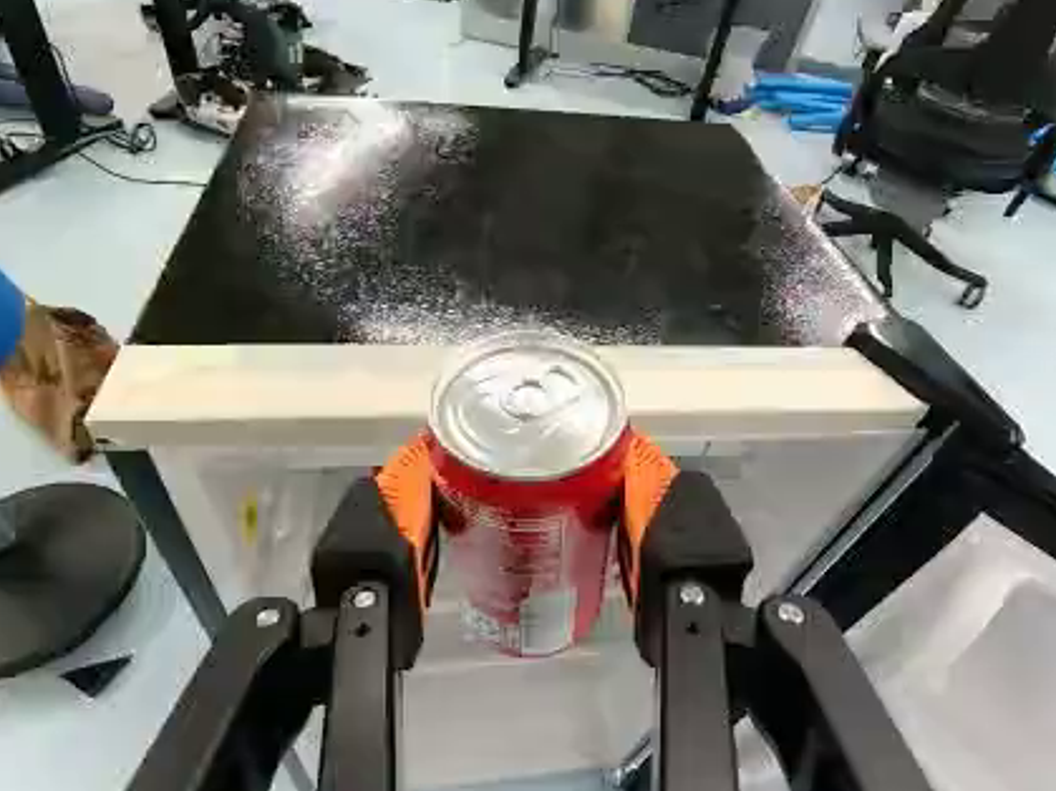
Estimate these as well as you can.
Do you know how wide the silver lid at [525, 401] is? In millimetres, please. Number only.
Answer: 54
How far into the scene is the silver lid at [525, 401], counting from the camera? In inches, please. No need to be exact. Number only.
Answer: 7
